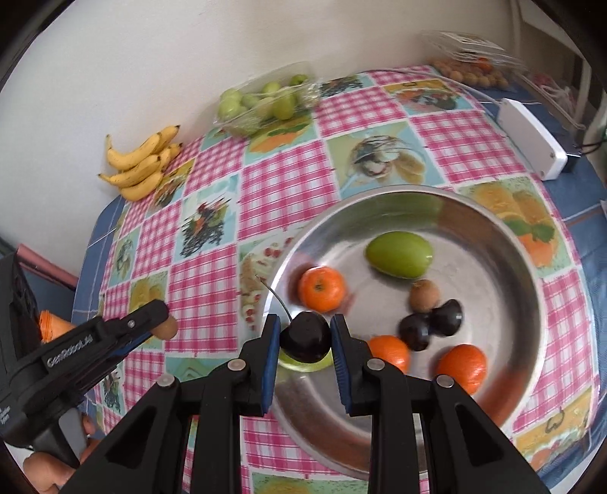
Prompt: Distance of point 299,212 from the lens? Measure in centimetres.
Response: Approx. 25.0 centimeters

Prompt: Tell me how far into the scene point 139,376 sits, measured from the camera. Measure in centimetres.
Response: Approx. 25.0 centimeters

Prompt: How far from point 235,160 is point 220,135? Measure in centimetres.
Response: Approx. 13.3 centimeters

